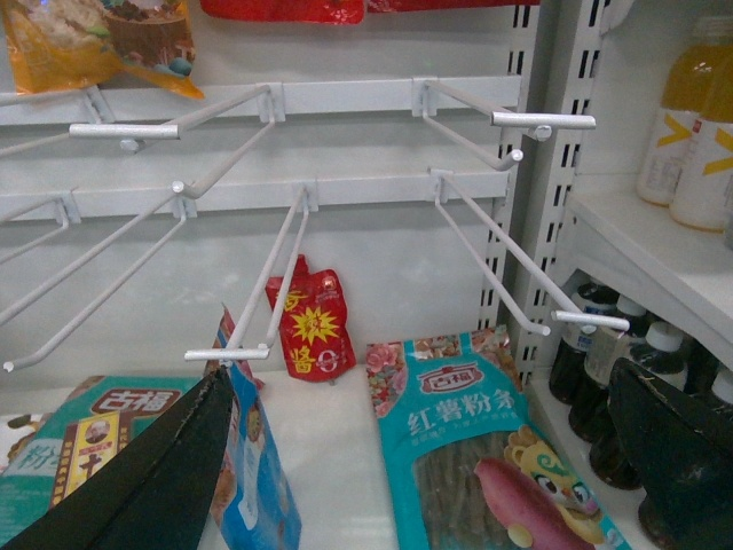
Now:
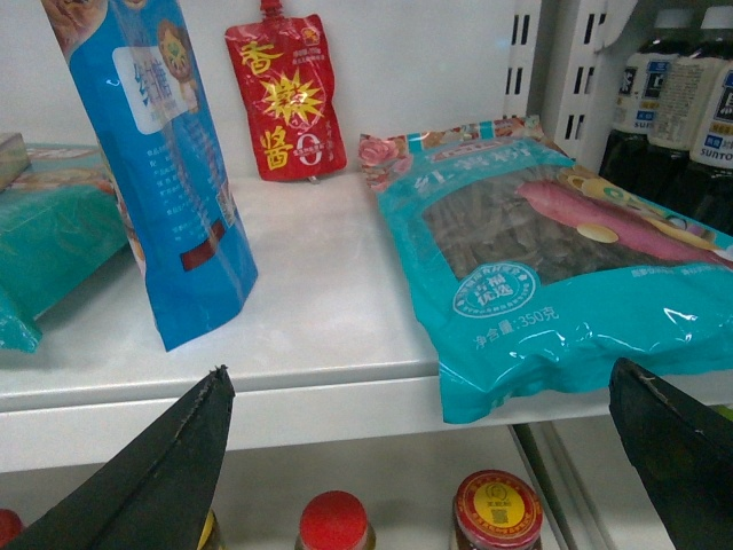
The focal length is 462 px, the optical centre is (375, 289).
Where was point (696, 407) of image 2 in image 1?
on the gripper
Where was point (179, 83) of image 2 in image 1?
[258, 447]
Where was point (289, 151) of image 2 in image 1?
[312, 363]
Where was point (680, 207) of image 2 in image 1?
[604, 427]
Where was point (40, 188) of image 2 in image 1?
hidden
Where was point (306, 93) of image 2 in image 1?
[325, 320]
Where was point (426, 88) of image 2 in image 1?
[418, 309]
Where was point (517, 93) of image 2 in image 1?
[490, 305]
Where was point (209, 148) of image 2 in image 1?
[272, 466]
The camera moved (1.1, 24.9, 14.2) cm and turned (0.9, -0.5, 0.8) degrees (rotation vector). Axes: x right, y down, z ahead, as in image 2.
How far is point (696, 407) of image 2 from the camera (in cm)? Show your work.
Same point in image 1: it moves with the camera, so can't triangulate
Depth ≈ 8.1 cm
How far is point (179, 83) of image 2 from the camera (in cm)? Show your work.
Same point in image 1: (258, 447)
Lens distortion: small
Corrected for the turn = (258, 447) rotated by (-0.9, 0.5, -0.8) degrees = (264, 456)
Parallax in y = 456 − 83 = 373 px
Pixels from centre = 456 − 289 = 167 px
Depth = (focal length × move down − pixels from centre × move ahead) / parallax = (462 × 24.9 − 167 × 14.2) / 373 = (11503.8 − 2371.4) / 373 = 9132.4 / 373 = 24.5 cm
